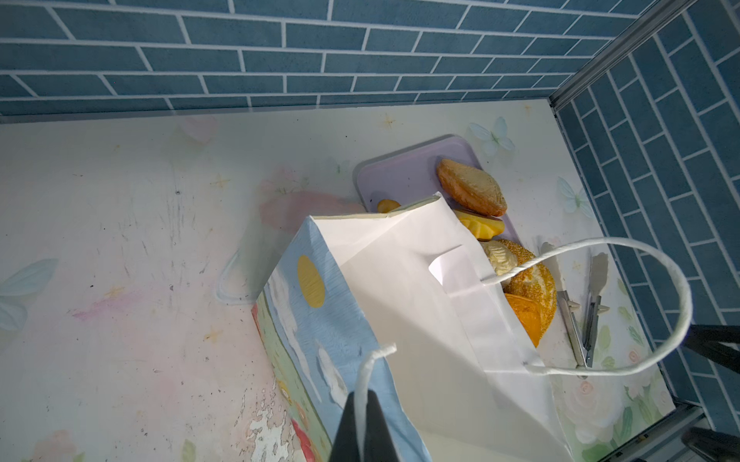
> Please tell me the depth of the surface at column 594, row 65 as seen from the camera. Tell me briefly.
Approximately 60.4 cm.
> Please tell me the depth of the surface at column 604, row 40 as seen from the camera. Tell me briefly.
Approximately 55.4 cm.
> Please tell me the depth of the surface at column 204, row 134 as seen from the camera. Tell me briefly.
Approximately 41.7 cm.
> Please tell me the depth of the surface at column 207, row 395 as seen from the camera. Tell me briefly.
Approximately 34.3 cm.
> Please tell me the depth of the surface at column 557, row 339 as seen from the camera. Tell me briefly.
Approximately 50.7 cm.
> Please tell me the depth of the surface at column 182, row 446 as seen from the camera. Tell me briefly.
Approximately 32.6 cm.
